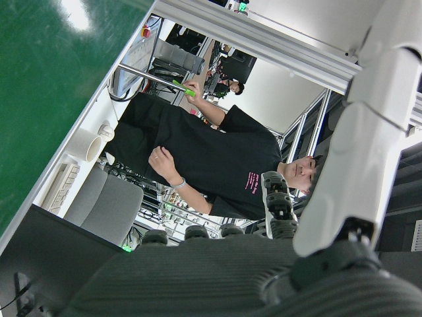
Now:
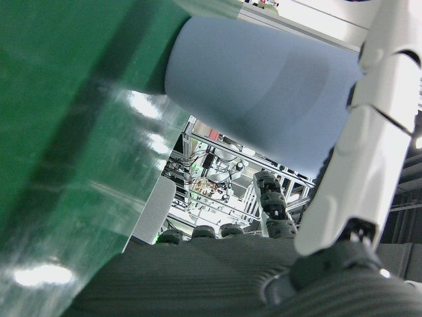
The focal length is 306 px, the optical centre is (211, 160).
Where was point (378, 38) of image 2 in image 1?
moved
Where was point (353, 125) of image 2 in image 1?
moved
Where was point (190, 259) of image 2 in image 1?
on the gripper
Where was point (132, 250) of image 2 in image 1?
on the gripper
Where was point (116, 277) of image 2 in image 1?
on the gripper
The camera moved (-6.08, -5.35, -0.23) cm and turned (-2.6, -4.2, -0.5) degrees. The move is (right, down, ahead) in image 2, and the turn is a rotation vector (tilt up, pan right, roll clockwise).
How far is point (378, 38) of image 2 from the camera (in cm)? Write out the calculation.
Same point in image 1: it moved, so can't triangulate
Depth ≈ 8.4 cm
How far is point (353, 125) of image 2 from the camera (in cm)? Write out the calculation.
Same point in image 1: it moved, so can't triangulate
Depth ≈ 8.1 cm
